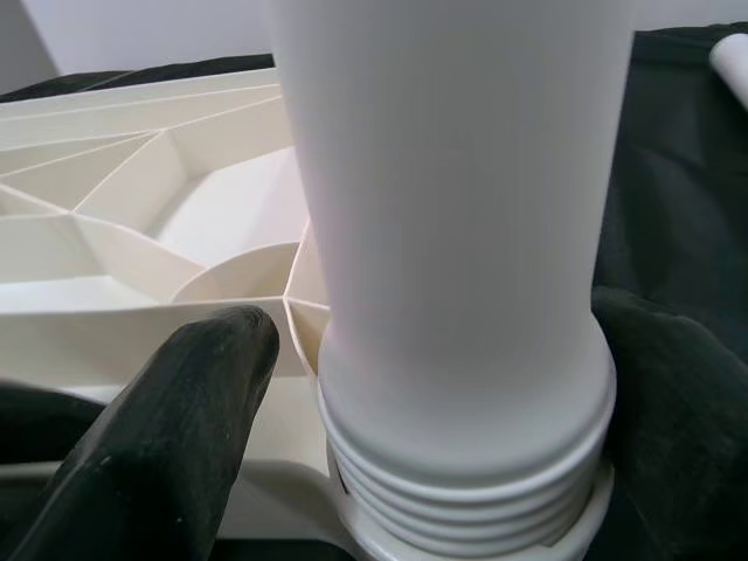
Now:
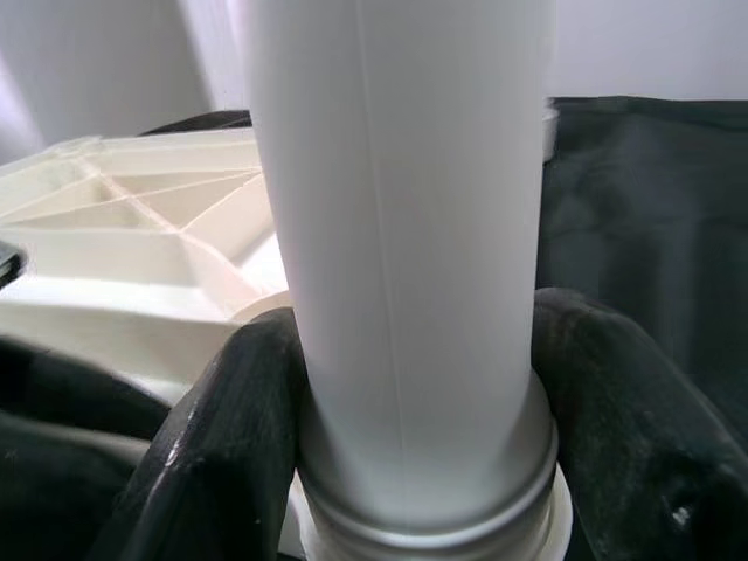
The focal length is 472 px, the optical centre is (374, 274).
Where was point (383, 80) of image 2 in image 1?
out of view
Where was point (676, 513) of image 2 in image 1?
out of view
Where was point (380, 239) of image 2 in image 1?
[522, 180]
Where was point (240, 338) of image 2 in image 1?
on the gripper
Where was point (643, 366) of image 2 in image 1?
on the gripper
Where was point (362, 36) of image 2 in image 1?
out of view
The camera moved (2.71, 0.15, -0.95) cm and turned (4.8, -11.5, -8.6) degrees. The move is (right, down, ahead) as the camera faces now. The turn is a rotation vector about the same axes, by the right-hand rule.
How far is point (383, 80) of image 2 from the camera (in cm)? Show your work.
Same point in image 1: out of view, so can't triangulate
Depth by eye ~ 5.3 cm
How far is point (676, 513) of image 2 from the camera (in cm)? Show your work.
Same point in image 1: out of view, so can't triangulate
Depth by eye ~ 5.4 cm
